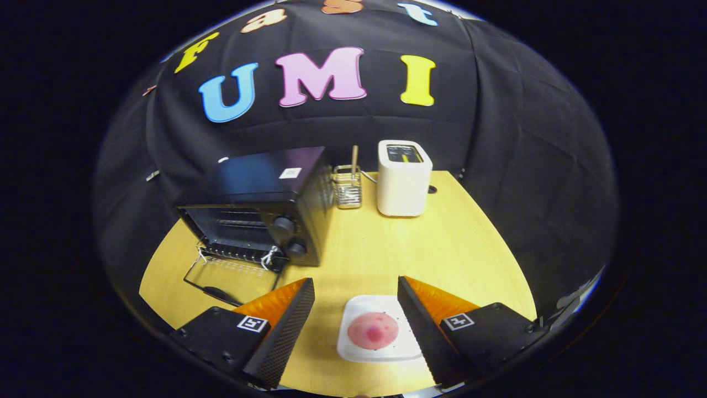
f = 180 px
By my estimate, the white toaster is 39.5 centimetres from the camera.
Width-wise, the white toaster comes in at 12.4 centimetres.
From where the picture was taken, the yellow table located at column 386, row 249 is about 39.1 centimetres away.
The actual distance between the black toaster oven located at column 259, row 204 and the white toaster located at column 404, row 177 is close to 30.1 centimetres.
